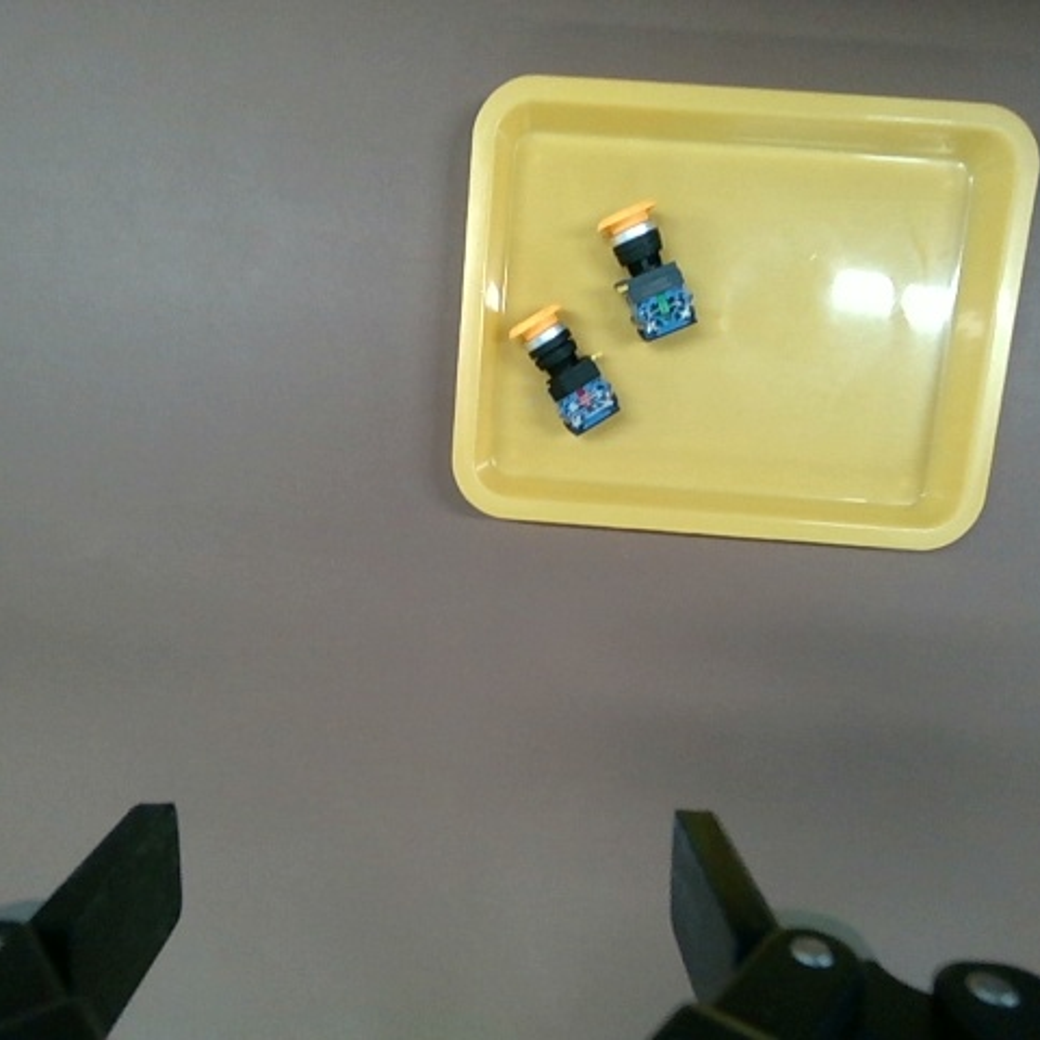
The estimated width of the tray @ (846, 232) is 33.7 cm.
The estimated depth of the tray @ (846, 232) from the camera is 52.5 cm.
